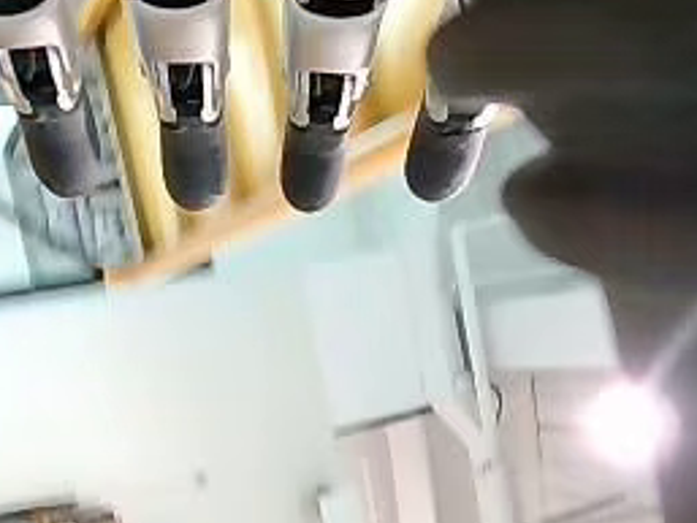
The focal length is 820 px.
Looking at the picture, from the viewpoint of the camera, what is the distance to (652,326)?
7.8 centimetres

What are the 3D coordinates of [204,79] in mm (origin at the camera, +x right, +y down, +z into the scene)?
(-28, -35, 162)

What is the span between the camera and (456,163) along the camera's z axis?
0.554 feet

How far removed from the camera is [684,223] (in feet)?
0.23

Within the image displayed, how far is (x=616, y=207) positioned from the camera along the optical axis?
76mm

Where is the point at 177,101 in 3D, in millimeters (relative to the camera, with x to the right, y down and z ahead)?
(-35, -32, 169)

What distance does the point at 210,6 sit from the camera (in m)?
0.15

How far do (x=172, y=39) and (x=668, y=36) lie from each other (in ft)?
0.35

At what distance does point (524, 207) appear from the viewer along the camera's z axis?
0.290ft

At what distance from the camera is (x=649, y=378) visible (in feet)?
0.27

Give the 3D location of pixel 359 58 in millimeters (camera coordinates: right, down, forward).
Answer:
(2, -37, 157)

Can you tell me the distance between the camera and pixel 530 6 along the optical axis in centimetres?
7.0

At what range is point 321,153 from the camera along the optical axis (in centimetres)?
18.4
